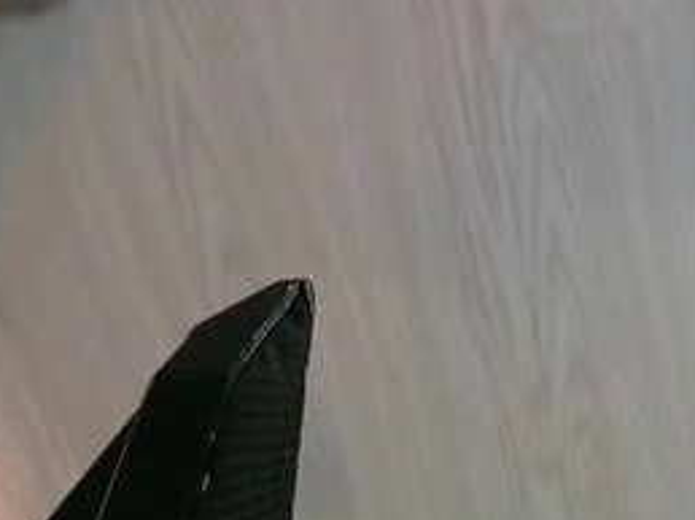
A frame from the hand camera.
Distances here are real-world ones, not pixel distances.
Query: what is distance between pixel column 596, row 507 and pixel column 289, row 362
Result: 65.1 centimetres.
Query: How far does the camera sit from pixel column 596, row 507?
Result: 71.5 centimetres.
Query: Which one is less deep in the scene, pixel column 82, row 84 or pixel column 286, row 370?
Result: Pixel column 286, row 370.
